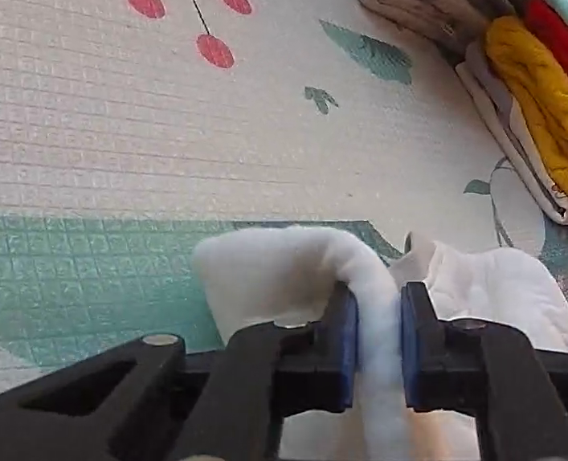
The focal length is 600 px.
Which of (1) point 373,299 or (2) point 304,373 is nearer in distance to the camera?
(2) point 304,373

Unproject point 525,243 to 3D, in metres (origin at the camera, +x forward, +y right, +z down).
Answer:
(0.407, 0.172, 0.012)

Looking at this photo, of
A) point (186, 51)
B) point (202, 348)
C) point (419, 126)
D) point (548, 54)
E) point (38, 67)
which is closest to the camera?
point (202, 348)

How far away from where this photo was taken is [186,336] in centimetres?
19.6

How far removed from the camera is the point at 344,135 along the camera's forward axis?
33.9 centimetres

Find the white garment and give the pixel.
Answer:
(288,274)

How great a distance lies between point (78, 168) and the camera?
207 millimetres

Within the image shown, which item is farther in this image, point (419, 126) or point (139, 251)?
point (419, 126)

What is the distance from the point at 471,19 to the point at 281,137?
0.33m

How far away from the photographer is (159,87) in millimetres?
260

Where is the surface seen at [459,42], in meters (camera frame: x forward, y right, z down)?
(0.557, 0.172, -0.187)

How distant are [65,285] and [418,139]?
0.28m

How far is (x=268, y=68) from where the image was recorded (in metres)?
0.33

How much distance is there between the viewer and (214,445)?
0.230ft

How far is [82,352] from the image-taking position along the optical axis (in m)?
0.17

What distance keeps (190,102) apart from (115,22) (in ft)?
0.18

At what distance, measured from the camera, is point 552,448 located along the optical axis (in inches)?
2.47

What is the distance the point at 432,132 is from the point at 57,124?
11.19 inches
